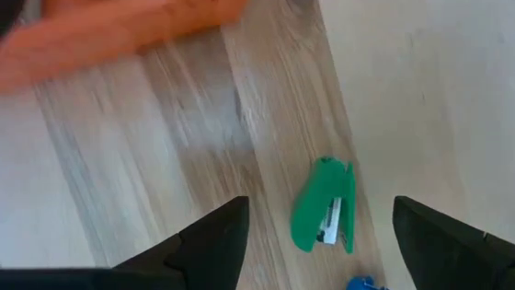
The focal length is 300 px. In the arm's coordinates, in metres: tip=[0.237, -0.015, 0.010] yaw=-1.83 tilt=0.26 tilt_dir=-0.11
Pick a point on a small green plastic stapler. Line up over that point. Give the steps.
Small green plastic stapler: at (324, 206)
Going straight down, the gripper lands at: (322, 200)
Error right in the image ≈ 0.001 m
Error up in the image ≈ -0.002 m
Image right, in the arm's axes = (cos(yaw), sin(yaw)) = (cos(-1.83), sin(-1.83)) = (-0.256, -0.967)
Image up, in the arm's axes = (-sin(yaw), cos(yaw)) = (0.967, -0.256)
Move = error right · image right + error up · image up = 0.001 · (-0.256, -0.967) + (-0.002) · (0.967, -0.256) = (-0.002, 0.000) m
Goal = tip + move = (0.237, -0.015) + (-0.002, 0.000) = (0.235, -0.015) m
Distance to move = √((-0.002)² + 0.000²) = 0.002 m
Lined up to begin with (within 0.02 m)? 0.002 < 0.02, so yes
